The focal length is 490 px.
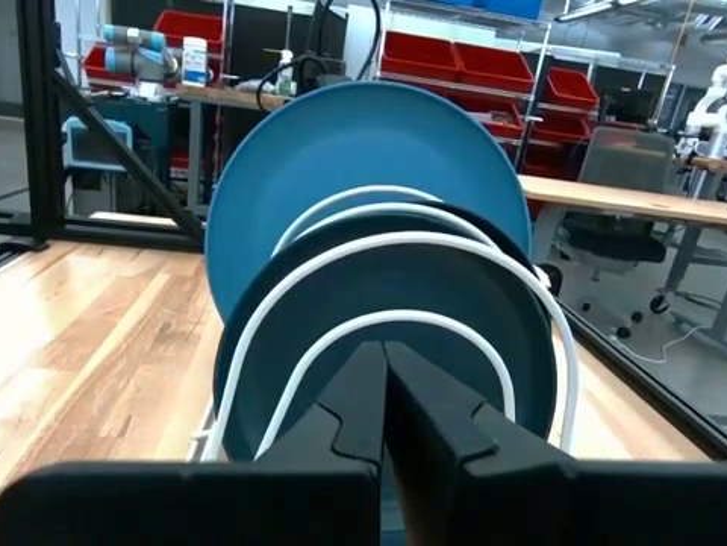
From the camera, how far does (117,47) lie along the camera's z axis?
2.17 metres

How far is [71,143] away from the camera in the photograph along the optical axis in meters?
2.20

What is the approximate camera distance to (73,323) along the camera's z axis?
1.542 feet

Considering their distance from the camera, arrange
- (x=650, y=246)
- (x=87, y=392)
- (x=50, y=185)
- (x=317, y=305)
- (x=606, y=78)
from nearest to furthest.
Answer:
1. (x=317, y=305)
2. (x=87, y=392)
3. (x=50, y=185)
4. (x=650, y=246)
5. (x=606, y=78)

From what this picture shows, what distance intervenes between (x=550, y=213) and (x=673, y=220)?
0.54 m

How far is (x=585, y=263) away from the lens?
2662mm

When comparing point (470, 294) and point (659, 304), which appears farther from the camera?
point (659, 304)

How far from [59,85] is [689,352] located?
2.92 metres

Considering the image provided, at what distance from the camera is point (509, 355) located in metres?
0.28

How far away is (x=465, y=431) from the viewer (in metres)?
0.07

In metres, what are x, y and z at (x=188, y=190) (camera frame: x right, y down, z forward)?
(-0.927, -0.436, 2.513)

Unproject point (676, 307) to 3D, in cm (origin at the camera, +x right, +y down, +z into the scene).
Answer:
(192.1, 21.1, 310.1)

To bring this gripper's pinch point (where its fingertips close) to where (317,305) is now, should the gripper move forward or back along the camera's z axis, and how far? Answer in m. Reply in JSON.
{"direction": "forward", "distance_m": 0.137}

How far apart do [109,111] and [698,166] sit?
312.1cm

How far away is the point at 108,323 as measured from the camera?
1.579 feet

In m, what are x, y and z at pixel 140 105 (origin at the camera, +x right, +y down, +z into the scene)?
(-1.048, -0.783, 2.205)

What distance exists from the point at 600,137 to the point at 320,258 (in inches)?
124.92

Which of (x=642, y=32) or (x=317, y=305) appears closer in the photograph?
(x=317, y=305)

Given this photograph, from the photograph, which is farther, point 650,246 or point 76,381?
point 650,246

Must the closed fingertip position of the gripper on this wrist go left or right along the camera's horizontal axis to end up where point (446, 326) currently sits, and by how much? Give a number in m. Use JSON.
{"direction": "right", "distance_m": 0.038}

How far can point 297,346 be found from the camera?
254 mm

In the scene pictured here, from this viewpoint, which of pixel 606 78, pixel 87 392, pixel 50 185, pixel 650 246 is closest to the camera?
pixel 87 392

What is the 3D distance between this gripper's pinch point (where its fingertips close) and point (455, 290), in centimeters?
15.6

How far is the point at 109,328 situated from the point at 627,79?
4.92 meters

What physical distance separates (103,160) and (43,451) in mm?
2303

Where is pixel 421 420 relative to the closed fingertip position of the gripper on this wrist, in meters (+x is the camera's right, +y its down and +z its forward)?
(0.005, 0.003, -0.036)

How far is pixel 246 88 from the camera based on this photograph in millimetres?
2368
